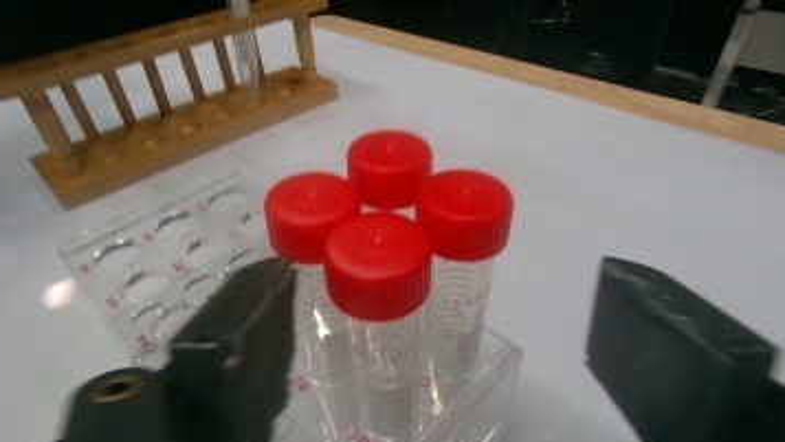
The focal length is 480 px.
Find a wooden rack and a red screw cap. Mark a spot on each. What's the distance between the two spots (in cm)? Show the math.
Wooden rack: at (86, 168), depth ≈ 33.6 cm
Red screw cap: at (313, 203), depth ≈ 10.2 cm
Offset across the image ≈ 20.8 cm
Depth offset = 33.6 - 10.2 = 23.4 cm
Total distance = √(offset across the image² + depth offset²) = √(20.8² + 23.4²) = 31.3 cm
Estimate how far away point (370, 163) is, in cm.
11.1
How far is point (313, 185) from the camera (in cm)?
10.7
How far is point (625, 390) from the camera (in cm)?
8.6
